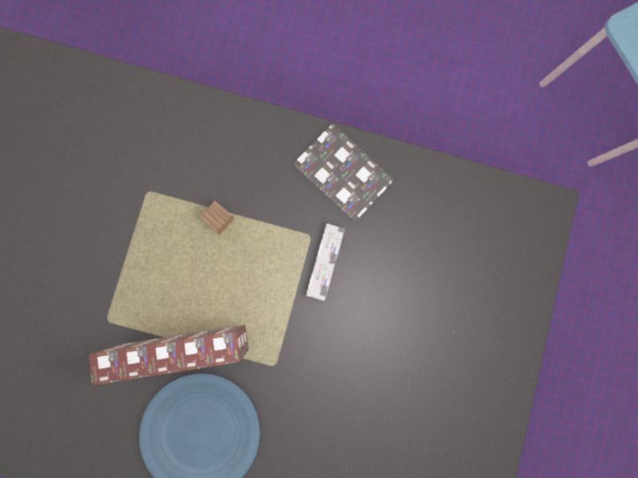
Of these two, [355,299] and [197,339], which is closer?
[197,339]

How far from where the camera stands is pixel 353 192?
1.188 metres

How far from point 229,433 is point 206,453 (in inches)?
2.63

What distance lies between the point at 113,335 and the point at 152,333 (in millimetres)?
89

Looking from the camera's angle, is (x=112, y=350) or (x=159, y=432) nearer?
(x=112, y=350)

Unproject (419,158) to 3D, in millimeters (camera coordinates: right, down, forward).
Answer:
(247, -199, 1220)

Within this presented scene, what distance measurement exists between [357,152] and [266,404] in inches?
24.86

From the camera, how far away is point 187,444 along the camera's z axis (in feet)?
3.676

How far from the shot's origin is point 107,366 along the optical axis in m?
0.951

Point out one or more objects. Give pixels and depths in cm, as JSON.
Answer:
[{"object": "book", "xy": [343, 172], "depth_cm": 119.2}, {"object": "block", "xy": [217, 217], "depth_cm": 112.7}, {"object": "plate", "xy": [199, 429], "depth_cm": 112.5}, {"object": "box", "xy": [169, 354], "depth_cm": 95.8}]

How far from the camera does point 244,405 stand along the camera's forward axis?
1.125 metres

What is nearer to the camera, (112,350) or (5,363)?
(112,350)

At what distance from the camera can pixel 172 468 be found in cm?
110.9

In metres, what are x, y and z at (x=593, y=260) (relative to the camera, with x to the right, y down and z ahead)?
(1.097, 0.088, 1.977)

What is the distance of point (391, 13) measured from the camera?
2044 millimetres

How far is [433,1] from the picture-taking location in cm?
205.8

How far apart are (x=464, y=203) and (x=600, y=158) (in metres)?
1.060

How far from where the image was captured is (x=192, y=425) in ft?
3.692
